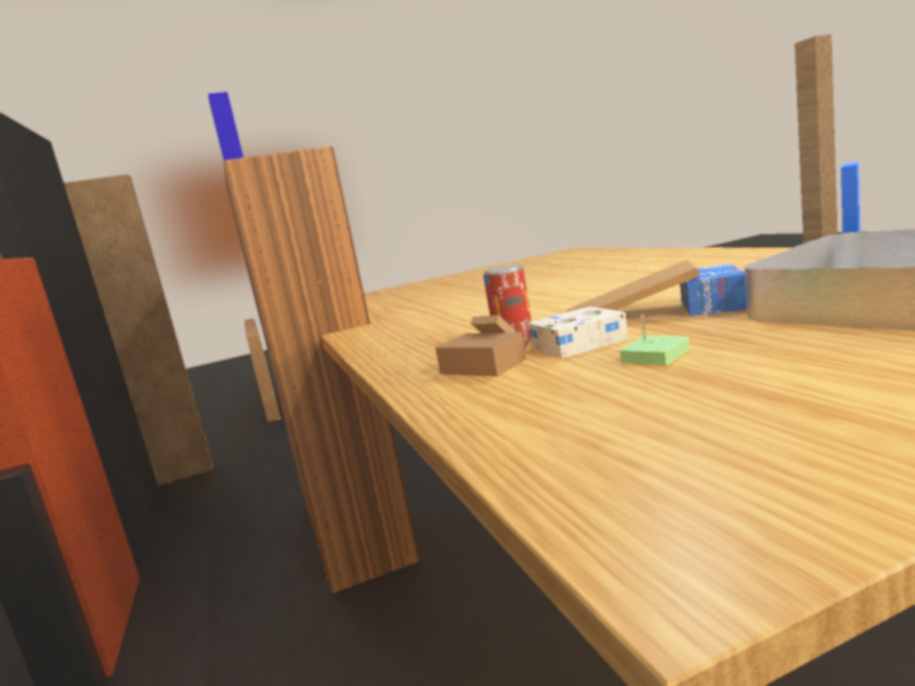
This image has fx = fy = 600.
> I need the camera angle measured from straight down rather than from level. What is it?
Around 77°
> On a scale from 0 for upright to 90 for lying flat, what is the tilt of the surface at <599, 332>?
Around 0°
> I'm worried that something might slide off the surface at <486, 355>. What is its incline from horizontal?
Around 89°
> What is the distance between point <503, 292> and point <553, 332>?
Around 12.4 cm
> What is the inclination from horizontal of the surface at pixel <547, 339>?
Around 90°
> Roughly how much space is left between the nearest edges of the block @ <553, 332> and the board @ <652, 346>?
Around 5.7 cm
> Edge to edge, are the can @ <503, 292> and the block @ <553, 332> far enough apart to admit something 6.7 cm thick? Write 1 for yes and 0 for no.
0
